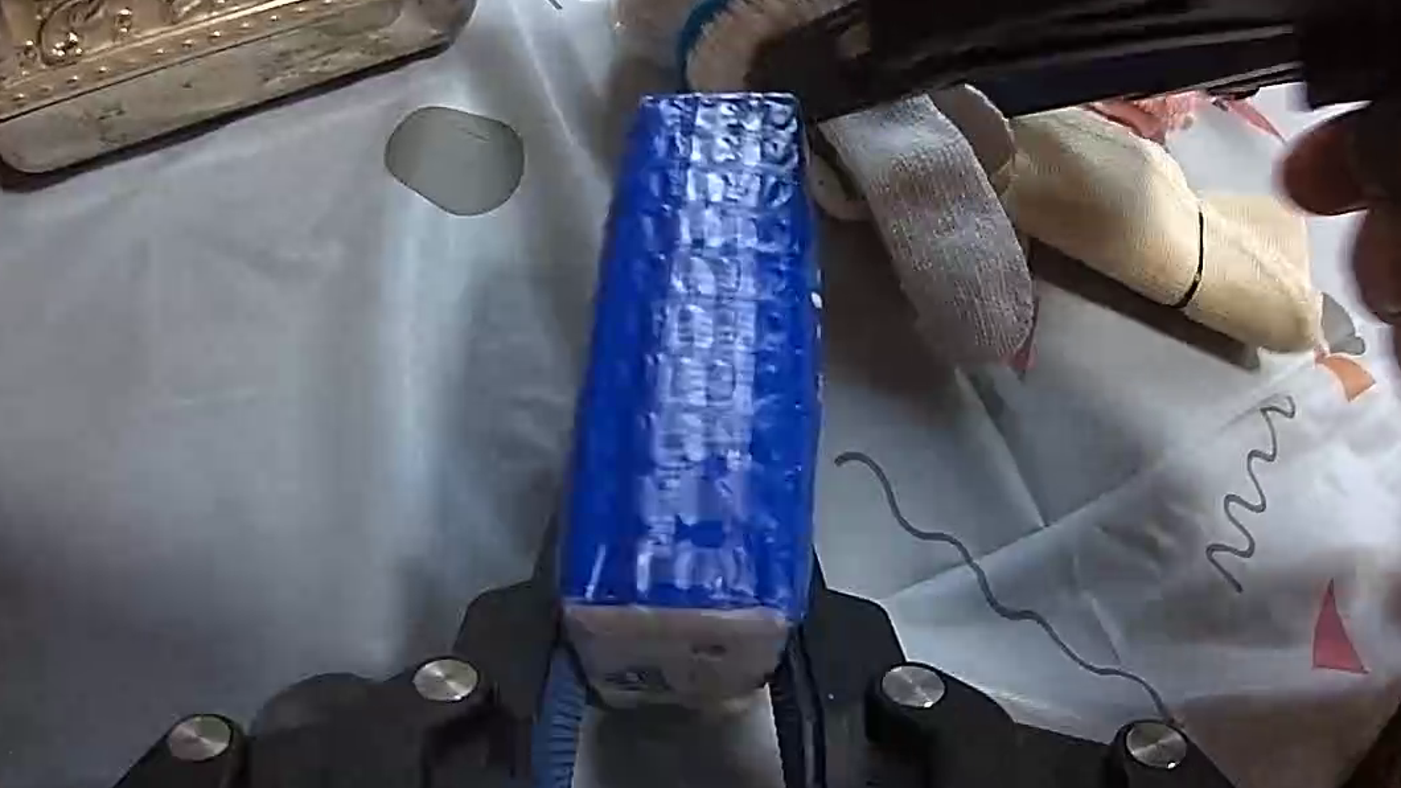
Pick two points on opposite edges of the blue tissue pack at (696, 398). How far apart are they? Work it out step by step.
Actual size: about 2.9 cm
Edge pixels: (580, 393), (820, 405)
Size in the image = sqrt((820 - 580)^2 + (405 - 393)^2) = 240 px
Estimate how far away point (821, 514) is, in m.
0.136
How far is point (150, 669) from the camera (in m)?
0.096
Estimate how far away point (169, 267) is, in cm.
13.4
